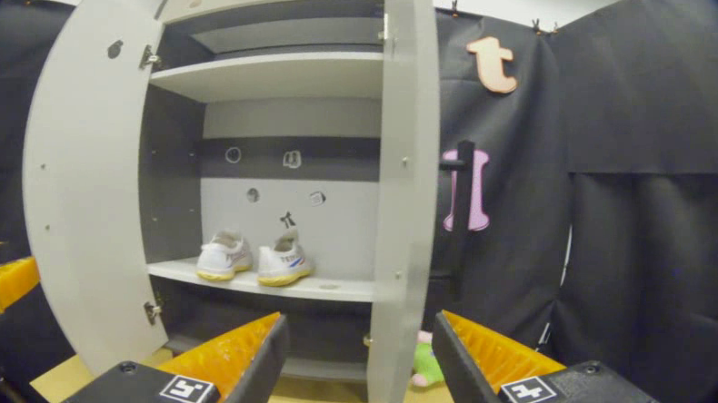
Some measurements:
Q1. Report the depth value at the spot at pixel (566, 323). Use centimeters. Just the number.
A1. 77.5

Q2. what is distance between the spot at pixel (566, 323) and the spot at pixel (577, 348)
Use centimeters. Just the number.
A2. 13.0

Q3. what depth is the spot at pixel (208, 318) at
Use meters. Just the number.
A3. 0.550

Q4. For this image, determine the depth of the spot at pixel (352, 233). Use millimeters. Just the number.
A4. 637

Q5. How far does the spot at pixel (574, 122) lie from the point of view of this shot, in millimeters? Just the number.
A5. 719

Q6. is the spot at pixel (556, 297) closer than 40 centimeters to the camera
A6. no

